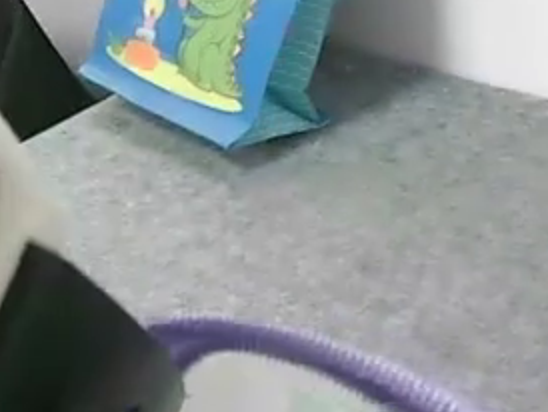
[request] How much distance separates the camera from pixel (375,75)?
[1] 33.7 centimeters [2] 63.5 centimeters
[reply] 2
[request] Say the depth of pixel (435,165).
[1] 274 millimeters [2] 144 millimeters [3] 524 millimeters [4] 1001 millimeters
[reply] 3
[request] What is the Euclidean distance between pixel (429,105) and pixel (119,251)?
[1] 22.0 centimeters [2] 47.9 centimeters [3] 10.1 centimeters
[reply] 1
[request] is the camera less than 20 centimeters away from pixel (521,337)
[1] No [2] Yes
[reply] 1
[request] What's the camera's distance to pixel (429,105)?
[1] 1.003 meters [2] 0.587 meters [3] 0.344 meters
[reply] 2
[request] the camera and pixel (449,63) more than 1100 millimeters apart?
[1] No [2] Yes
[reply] 1
